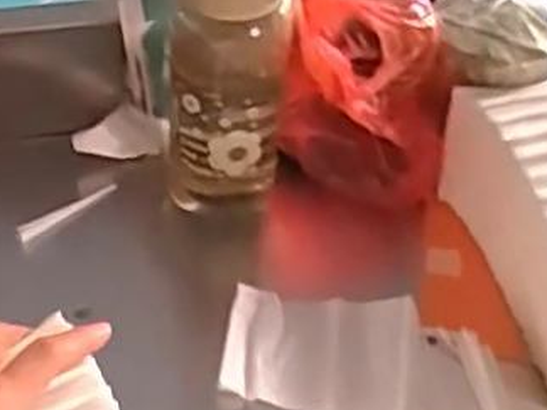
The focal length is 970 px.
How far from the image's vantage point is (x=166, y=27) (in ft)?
2.208

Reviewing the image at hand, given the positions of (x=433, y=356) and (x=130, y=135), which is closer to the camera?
(x=433, y=356)

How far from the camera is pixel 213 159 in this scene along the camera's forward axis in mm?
686

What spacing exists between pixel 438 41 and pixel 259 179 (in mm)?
161

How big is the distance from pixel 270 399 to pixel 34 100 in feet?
1.101

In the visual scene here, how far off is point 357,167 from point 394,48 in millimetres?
92

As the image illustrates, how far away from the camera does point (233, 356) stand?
60.9 centimetres

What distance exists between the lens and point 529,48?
0.692 m

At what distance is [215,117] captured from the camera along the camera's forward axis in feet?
2.178

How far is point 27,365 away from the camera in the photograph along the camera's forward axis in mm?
458

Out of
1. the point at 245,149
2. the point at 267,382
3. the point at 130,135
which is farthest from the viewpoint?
the point at 130,135

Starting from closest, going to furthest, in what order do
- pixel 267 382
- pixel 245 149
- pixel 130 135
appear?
pixel 267 382 < pixel 245 149 < pixel 130 135

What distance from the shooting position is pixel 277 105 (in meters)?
0.720

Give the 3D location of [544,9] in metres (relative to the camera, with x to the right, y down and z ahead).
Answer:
(0.185, -0.134, 0.718)

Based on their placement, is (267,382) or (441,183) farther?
(441,183)

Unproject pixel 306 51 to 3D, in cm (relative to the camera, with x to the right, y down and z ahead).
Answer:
(2.1, -10.5, 68.6)

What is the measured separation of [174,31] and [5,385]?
0.316 m

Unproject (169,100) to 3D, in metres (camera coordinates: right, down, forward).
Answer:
(-0.078, -0.078, 0.732)

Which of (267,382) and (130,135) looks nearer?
(267,382)

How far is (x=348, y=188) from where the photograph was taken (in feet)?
2.365

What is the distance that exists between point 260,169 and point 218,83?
3.09 inches

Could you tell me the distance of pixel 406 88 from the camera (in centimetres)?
69.2

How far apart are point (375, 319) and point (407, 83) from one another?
0.547 ft
